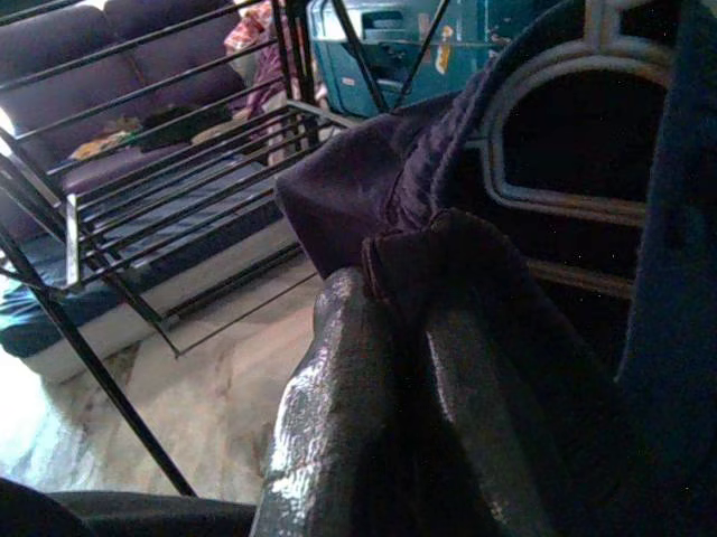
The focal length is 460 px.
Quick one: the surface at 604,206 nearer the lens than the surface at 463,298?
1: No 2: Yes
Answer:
1: No
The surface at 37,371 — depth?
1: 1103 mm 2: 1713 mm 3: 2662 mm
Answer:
1: 1103 mm
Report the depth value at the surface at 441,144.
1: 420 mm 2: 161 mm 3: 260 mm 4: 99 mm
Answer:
2: 161 mm
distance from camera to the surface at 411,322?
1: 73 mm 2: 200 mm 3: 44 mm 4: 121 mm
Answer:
1: 73 mm
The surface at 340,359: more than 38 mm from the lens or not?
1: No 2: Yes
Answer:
2: Yes
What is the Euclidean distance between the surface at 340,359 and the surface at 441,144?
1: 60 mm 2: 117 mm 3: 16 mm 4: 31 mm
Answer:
2: 117 mm
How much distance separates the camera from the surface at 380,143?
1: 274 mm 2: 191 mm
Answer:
2: 191 mm
